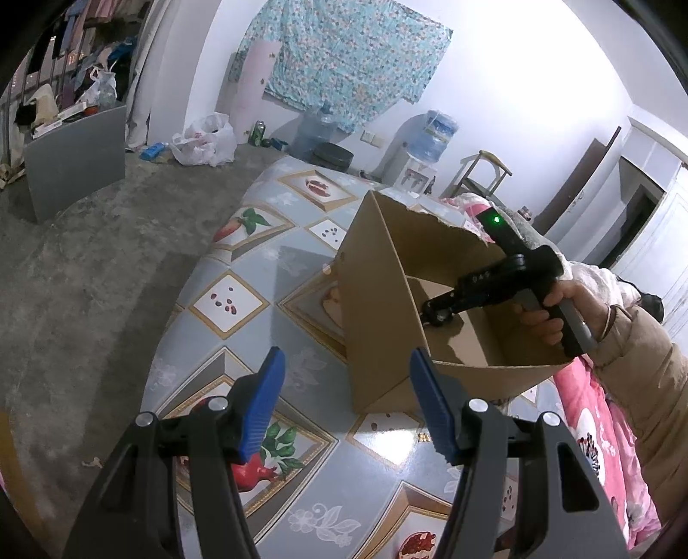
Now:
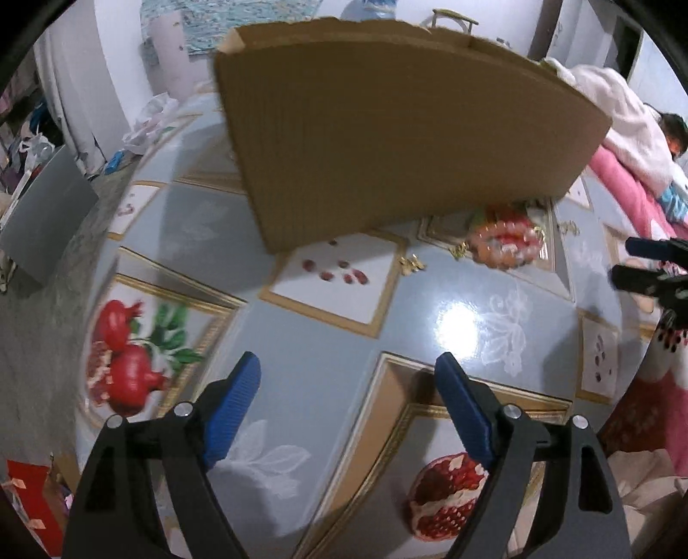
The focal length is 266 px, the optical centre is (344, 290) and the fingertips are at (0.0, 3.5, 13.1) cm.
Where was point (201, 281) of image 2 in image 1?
[306, 416]
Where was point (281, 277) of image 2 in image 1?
[359, 430]
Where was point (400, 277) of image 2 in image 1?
[417, 443]
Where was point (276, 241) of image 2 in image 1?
[359, 407]
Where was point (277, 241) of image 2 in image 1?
[360, 408]
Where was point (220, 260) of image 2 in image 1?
[321, 406]
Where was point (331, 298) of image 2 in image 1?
[382, 447]
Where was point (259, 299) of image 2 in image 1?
[345, 440]
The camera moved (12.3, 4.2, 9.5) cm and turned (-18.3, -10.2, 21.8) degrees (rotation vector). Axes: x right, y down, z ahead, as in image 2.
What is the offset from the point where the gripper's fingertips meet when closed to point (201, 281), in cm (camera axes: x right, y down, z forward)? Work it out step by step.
In image 1: (306, 416)
Lens distortion: too large to triangulate
Estimated depth ≈ 14.3 cm
Right of the camera ≈ -8.6 cm
Down from the camera ≈ -0.5 cm
Offset = (right, down, depth) - fingertips = (-8.6, -0.5, 14.3) - (0.0, 3.5, 13.1) = (-8.6, -4.0, 1.2) cm
Is that point where the fingertips would close? no
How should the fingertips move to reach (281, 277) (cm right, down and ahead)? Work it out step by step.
In image 1: (359, 430)
Lens distortion: large, but it has little effect on this depth
Without the rotation = (359, 430) rotated by (18.3, 10.2, -21.8) degrees = (436, 317)
Disparity in x = 436 - 281 = 155 px
Pixels from centre = 436 - 344 = 92 px
Depth = (focal length × move right - pixels from centre × move ahead) / disparity = (266 × 12.3 - 92 × 9.5) / 155 = (3271.8 - 874) / 155 = 2397.8 / 155 = 15.5 cm
Right of the camera = (x - centre x) × depth / focal length = (281 - 344) × 15.5 / 266 = -3.7 cm
Down from the camera = (y - centre y) × depth / focal length = (277 - 290) × 15.5 / 266 = -0.8 cm
Offset = (right, down, depth) - fingertips = (-3.7, -0.8, 15.5) - (0.0, 3.5, 13.1) = (-3.7, -4.3, 2.4) cm
Is that point where the fingertips would close? no
